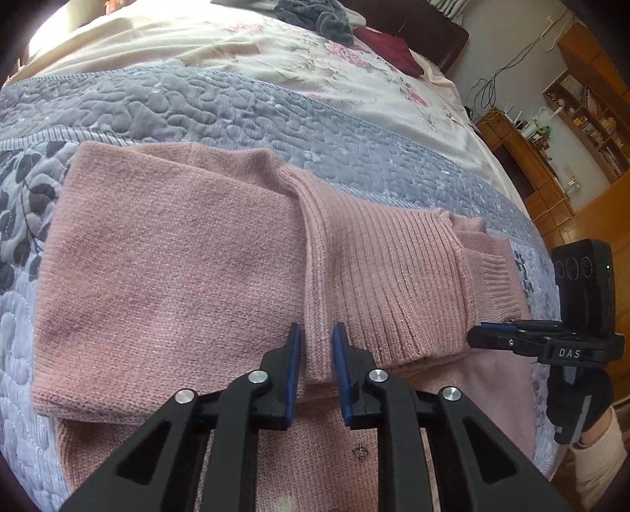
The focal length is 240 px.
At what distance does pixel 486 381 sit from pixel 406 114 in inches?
20.38

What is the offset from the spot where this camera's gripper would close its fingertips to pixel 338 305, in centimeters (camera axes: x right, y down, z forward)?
(1.3, -1.4, 0.0)

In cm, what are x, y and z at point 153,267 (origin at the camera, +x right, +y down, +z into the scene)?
(-7.6, 0.0, 9.6)

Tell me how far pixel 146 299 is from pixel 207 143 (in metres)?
0.15

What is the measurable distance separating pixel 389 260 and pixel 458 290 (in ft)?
0.25

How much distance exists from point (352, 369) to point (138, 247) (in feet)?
0.36

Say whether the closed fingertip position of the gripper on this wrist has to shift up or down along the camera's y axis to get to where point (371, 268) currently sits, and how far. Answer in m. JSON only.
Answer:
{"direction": "up", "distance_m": 0.035}

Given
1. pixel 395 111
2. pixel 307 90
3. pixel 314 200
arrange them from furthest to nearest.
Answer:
pixel 395 111
pixel 307 90
pixel 314 200

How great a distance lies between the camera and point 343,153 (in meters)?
0.27

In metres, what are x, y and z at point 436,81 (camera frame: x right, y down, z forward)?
(0.622, -0.957, 0.846)

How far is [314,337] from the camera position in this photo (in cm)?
11.3

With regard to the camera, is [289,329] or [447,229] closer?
[289,329]

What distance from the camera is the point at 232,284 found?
0.12 metres

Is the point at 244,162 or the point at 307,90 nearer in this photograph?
the point at 244,162

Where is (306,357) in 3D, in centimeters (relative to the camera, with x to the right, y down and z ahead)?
(-0.4, 4.3, 11.0)

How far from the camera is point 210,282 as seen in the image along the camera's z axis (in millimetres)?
109

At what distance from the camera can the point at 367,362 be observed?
0.288 ft

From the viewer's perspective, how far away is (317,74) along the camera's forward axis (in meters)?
0.34

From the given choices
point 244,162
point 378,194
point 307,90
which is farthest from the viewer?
point 307,90

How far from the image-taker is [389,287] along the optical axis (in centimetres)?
15.5

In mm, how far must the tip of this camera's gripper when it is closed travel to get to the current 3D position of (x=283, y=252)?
48

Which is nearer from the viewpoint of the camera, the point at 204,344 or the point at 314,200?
the point at 204,344

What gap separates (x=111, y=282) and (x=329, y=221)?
124 mm

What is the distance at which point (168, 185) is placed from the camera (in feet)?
0.38

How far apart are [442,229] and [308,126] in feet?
0.63

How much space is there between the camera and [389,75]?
52.3 centimetres

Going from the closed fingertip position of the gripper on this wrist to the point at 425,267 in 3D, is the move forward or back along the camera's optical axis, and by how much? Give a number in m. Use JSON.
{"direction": "forward", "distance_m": 0.052}
